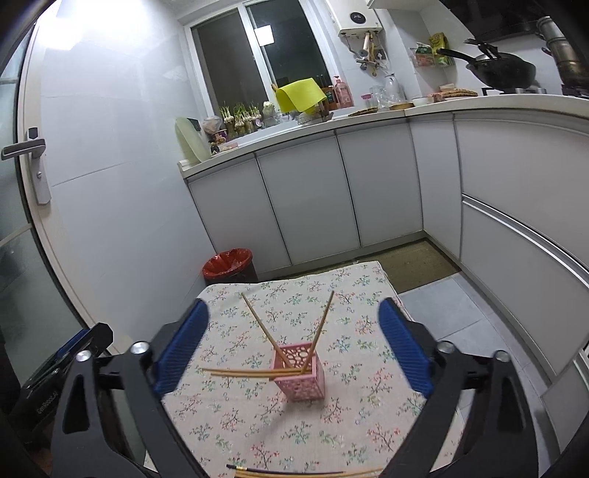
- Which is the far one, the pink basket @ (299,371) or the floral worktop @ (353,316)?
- The floral worktop
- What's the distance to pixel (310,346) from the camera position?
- Approx. 36.4 centimetres
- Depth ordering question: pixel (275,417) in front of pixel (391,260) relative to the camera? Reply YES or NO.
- YES
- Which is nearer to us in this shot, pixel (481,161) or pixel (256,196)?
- Pixel (481,161)
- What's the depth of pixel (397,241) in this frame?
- Approx. 121.1 centimetres
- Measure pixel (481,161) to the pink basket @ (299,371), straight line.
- Approx. 79.9 centimetres
